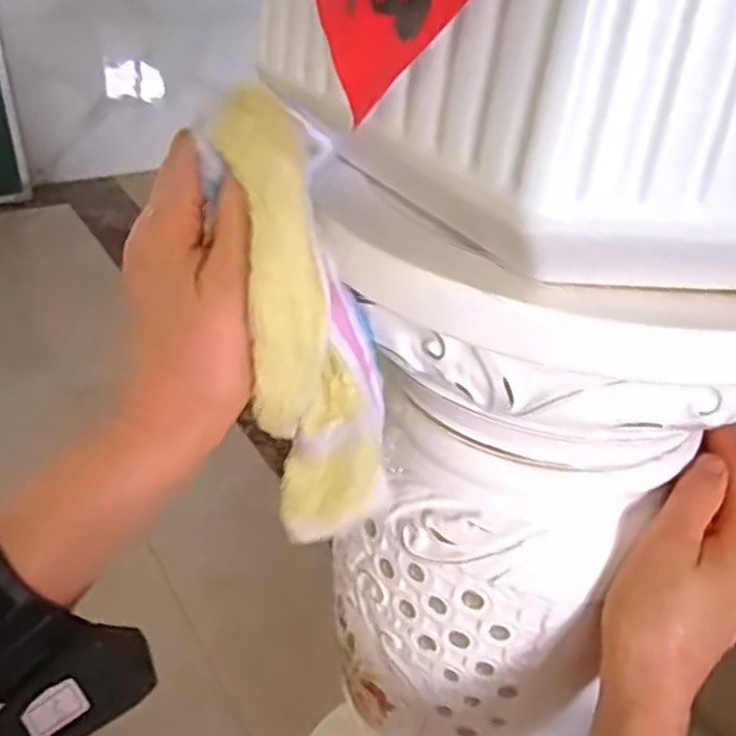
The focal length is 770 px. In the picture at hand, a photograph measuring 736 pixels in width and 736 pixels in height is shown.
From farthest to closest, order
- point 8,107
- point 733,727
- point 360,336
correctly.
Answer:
point 8,107
point 733,727
point 360,336

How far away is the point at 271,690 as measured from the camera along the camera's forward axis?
34.45 inches

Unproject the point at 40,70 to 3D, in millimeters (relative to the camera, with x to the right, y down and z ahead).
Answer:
(-901, -818, 2115)

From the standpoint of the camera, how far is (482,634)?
0.40 meters

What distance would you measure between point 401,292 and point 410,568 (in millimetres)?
165

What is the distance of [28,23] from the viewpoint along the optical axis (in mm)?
1999

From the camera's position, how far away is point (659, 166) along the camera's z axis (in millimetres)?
214

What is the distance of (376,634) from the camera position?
448 mm

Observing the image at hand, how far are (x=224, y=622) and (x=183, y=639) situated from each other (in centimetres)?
14.0

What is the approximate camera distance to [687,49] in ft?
0.65

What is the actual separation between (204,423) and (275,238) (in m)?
0.09

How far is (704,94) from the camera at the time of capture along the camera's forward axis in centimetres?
20.5

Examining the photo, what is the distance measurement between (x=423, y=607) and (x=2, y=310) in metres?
1.81

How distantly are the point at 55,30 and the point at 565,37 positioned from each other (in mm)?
2244

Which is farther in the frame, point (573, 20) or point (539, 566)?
point (539, 566)

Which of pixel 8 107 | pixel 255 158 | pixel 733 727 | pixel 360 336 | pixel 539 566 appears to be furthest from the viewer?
pixel 8 107

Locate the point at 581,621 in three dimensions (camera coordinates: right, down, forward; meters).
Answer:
(0.107, 0.127, 0.384)

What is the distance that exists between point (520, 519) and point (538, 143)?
20.7 centimetres

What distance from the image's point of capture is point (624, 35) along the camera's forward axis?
0.20m

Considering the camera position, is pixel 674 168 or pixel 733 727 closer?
pixel 674 168

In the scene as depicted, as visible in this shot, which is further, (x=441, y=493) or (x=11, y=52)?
(x=11, y=52)

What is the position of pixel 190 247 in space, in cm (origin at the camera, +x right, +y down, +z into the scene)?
(-7.0, -4.7, 30.3)

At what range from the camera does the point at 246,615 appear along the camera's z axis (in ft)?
3.19
